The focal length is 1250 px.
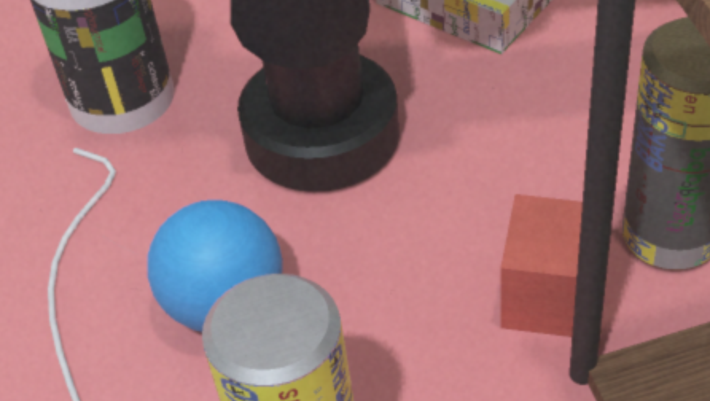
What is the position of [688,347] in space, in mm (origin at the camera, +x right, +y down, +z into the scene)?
(163, 72, 598)

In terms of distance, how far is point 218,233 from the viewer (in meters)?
0.603

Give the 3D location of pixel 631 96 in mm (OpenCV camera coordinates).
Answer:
(165, -63, 737)

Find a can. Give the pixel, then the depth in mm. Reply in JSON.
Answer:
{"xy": [682, 150], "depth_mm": 576}

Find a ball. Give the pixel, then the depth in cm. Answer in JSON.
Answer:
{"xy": [207, 256], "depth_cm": 59.9}

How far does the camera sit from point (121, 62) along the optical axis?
0.715m

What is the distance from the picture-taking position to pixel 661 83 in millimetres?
557

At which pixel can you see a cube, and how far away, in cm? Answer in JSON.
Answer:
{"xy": [540, 266], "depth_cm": 59.3}

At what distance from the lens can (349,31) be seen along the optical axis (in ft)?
2.056

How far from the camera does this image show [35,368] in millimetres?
640

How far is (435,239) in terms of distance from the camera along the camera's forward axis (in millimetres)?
674

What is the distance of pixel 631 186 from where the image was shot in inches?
24.60

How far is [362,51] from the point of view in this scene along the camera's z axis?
78.3 cm
